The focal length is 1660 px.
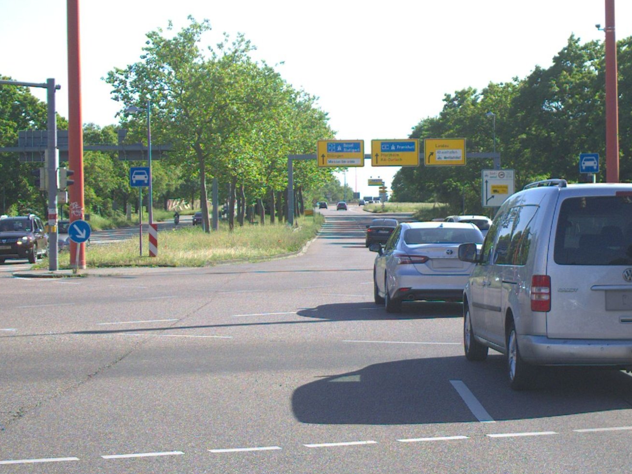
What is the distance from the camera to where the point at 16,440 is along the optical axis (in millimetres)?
11559

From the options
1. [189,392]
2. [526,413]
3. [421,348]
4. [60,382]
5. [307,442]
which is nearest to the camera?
[307,442]

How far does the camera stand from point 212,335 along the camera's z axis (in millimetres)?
21068

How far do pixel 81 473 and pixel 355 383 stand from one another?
217 inches

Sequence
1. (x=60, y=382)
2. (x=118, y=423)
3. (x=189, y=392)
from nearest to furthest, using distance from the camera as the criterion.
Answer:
(x=118, y=423), (x=189, y=392), (x=60, y=382)

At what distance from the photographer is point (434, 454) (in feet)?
36.1

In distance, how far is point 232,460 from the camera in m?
10.7

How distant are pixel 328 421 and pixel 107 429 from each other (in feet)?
5.50

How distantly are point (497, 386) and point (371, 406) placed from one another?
203 centimetres

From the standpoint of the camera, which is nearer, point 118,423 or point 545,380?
point 118,423

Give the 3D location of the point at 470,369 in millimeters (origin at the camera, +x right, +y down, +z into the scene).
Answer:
(1559, 1329, 16780)

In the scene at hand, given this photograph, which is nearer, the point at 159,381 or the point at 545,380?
the point at 545,380

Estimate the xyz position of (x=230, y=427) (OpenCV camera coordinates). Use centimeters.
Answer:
(-63, 139, 1222)

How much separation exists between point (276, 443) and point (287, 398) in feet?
8.66

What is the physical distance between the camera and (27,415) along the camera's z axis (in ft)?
42.8

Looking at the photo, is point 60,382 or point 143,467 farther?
point 60,382

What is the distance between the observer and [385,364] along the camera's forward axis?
17.3 metres

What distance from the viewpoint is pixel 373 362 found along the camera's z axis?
698 inches

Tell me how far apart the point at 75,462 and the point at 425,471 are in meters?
2.26

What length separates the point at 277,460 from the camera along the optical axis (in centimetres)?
1074

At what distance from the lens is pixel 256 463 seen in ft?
35.2

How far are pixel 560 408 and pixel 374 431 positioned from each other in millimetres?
2174

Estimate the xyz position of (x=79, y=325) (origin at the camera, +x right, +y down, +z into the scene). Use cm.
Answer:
(-330, 122, 2313)
